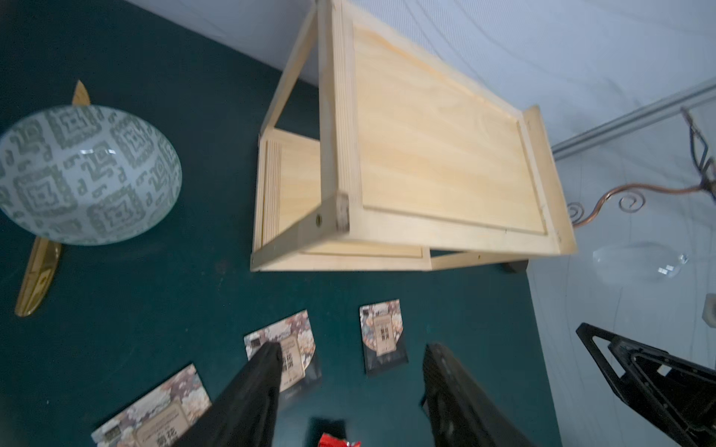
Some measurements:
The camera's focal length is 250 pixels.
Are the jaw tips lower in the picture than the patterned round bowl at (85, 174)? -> Yes.
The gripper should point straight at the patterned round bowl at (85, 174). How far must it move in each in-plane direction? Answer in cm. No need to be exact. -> Left 26 cm and up 1 cm.
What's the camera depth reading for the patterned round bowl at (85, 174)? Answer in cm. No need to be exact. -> Approximately 24 cm.
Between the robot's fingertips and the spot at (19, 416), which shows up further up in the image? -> The robot's fingertips.
